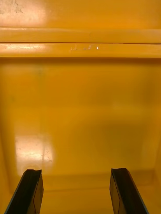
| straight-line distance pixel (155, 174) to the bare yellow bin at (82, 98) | 22.9 cm. |
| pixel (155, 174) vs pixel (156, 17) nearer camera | Pixel (156, 17). |
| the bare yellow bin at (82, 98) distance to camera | 25.6 cm. |
